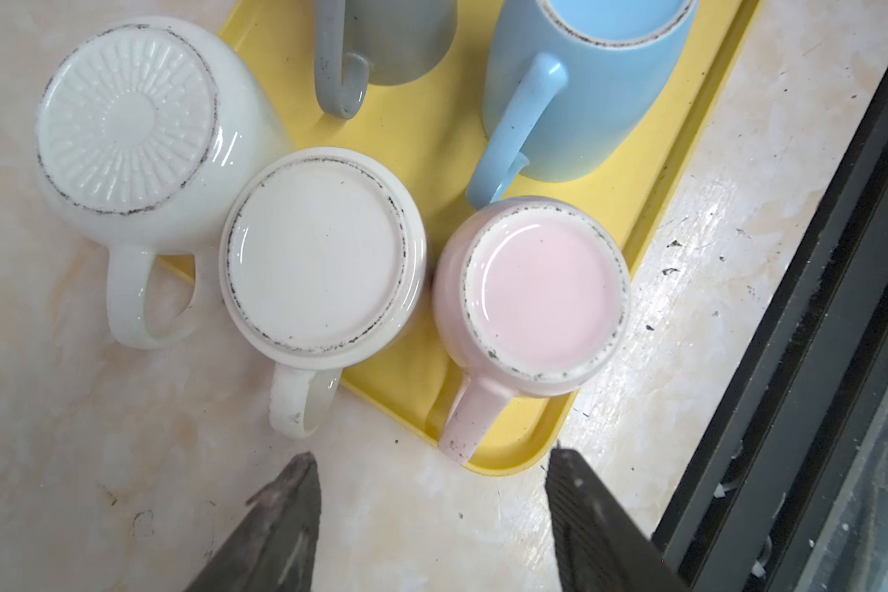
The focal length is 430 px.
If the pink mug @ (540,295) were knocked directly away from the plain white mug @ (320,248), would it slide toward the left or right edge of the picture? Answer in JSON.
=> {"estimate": "right"}
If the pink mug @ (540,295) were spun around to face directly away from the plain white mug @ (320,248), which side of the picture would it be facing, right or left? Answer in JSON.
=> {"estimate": "right"}
